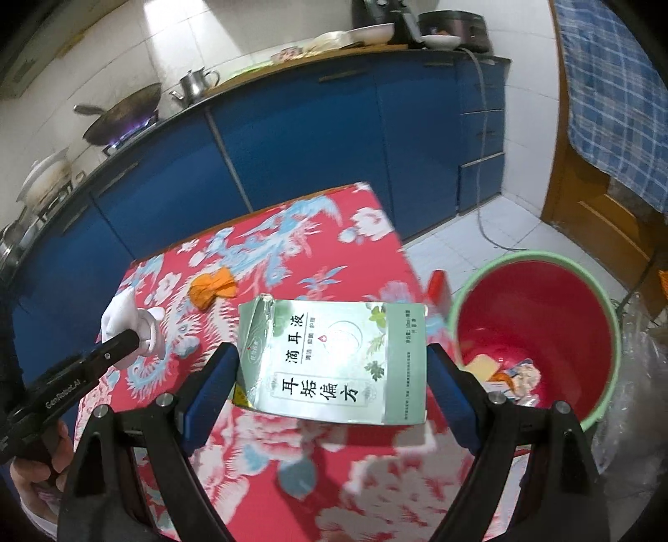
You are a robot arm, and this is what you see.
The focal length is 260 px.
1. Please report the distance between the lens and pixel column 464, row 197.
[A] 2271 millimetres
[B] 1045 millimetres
B
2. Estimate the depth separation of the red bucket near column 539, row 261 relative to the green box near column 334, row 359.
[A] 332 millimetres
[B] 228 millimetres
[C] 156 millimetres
C
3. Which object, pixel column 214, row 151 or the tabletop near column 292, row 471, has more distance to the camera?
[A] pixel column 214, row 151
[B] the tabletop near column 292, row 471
A
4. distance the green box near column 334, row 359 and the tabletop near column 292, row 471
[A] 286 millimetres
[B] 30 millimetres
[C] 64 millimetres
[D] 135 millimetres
D
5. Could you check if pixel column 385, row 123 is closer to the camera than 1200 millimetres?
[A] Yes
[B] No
A
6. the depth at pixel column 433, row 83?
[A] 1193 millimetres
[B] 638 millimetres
B
